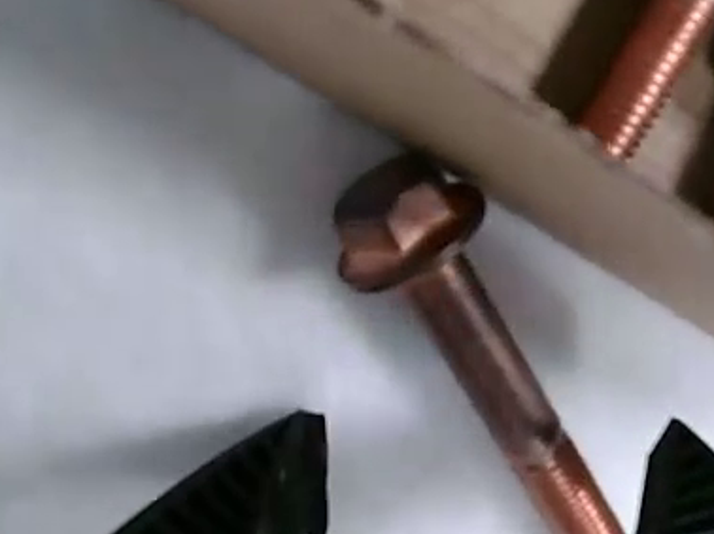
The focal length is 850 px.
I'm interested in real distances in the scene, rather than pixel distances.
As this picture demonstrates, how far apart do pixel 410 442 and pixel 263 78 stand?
0.06 meters

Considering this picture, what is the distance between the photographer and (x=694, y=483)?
11.1 centimetres

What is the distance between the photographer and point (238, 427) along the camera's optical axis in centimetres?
12.9

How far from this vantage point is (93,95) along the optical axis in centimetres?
11.7

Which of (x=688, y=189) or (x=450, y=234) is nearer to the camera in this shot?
(x=450, y=234)

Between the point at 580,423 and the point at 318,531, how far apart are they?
50 millimetres

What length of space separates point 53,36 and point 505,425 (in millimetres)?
85

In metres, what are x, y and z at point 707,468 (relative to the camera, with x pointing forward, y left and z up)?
(0.114, -0.048, -0.027)

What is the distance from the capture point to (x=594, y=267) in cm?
14.4

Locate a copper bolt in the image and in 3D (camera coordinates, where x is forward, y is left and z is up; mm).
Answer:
[473, 338], at (126, -17, -11)

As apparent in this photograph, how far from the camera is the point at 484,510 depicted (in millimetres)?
143

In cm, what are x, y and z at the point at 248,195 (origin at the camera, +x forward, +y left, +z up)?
(12.5, 1.6, 1.0)

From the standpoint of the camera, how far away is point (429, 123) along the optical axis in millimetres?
112

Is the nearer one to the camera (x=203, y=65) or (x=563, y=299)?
(x=203, y=65)

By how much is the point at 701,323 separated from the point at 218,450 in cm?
8.4

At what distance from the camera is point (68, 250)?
119 millimetres

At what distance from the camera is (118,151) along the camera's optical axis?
0.12m
